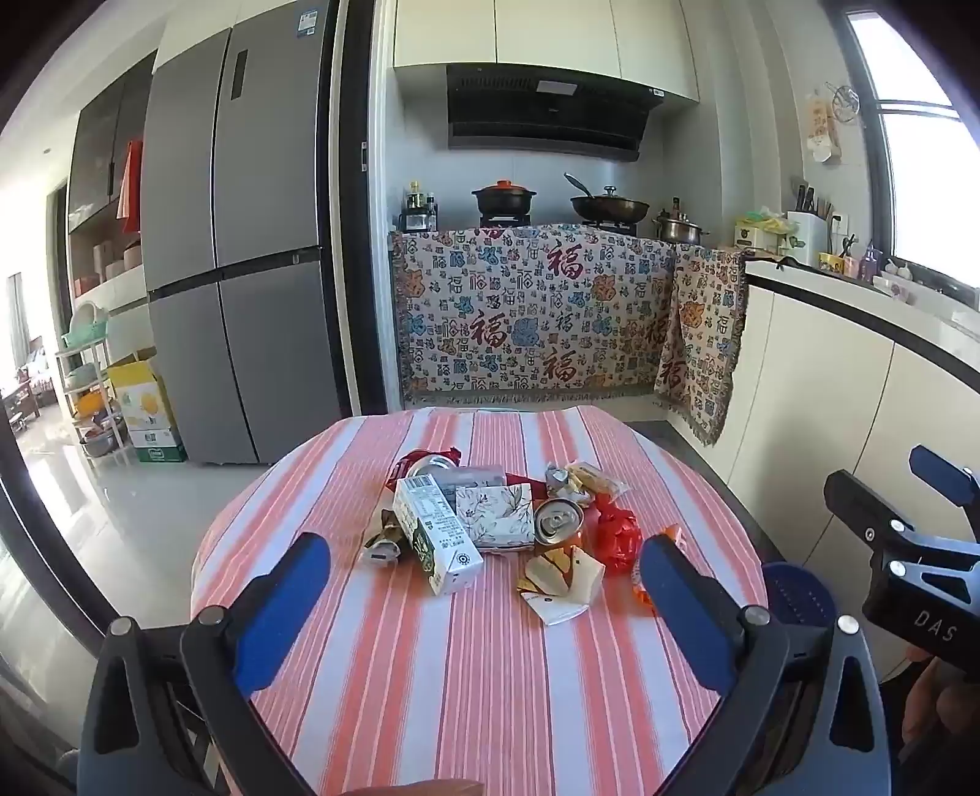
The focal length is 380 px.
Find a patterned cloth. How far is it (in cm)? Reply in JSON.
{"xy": [556, 310], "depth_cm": 117.9}
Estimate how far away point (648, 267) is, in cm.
111.6
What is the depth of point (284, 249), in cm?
102.0
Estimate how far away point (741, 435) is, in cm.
94.3
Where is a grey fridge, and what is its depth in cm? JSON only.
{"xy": [236, 180], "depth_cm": 89.1}
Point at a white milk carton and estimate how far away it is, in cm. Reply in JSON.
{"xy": [444, 548], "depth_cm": 32.0}
